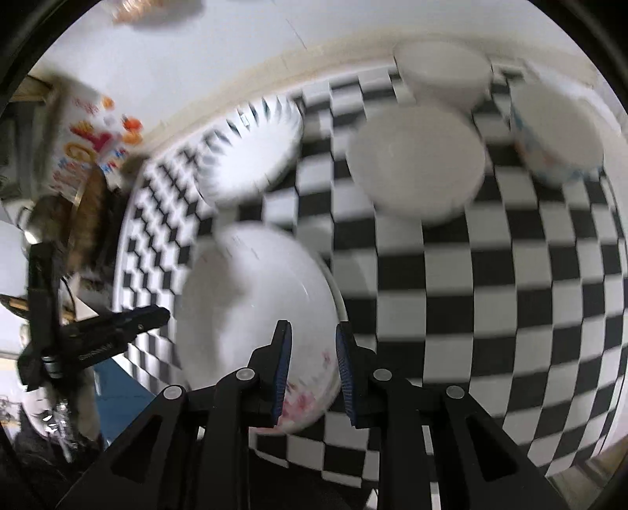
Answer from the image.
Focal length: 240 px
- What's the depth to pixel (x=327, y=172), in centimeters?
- 24.4 cm
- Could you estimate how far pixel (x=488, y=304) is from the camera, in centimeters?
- 15.8 cm
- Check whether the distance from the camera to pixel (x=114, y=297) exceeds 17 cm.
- yes
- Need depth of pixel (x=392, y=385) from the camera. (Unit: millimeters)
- 70 mm
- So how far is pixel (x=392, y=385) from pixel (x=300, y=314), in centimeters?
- 13.4 cm
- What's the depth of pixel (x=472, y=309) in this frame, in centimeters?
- 16.3 cm
